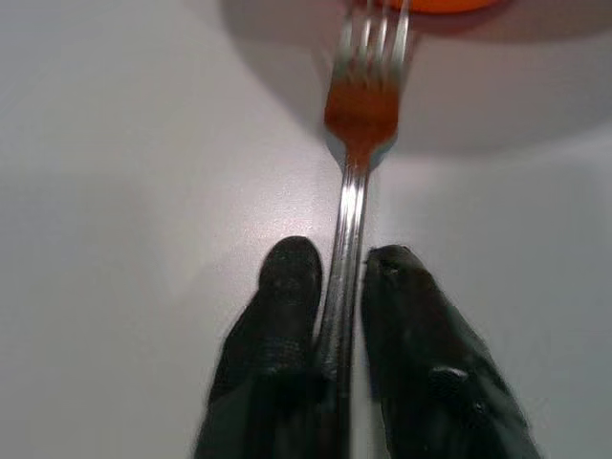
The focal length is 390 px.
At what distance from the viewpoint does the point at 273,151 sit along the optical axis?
11.8 cm

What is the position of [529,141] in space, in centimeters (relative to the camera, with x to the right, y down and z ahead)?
(6.7, -2.7, 11.9)

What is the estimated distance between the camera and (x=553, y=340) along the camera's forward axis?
95 millimetres

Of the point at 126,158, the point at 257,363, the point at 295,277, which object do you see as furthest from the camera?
the point at 126,158

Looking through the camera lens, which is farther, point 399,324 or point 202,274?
point 202,274

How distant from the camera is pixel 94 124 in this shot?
12.3cm

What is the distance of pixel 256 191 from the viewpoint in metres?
0.11

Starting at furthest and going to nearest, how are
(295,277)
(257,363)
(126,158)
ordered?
1. (126,158)
2. (295,277)
3. (257,363)

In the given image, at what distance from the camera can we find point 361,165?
0.11m

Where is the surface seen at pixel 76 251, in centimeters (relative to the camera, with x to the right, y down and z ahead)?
(-6.4, 0.6, 10.6)

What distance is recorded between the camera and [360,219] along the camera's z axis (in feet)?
0.33

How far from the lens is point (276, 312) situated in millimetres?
73

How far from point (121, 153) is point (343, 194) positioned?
0.07 m

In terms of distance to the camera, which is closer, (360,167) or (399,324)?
(399,324)

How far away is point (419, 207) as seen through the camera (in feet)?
0.35

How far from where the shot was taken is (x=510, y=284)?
101 mm

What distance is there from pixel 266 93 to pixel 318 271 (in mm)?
67

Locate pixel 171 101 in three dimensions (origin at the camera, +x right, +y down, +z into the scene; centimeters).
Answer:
(-4.5, -4.2, 12.6)

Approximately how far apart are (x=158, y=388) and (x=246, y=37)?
0.12 meters

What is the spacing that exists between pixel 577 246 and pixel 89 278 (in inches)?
5.20

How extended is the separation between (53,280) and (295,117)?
0.08 m

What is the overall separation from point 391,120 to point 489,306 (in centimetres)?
5.7
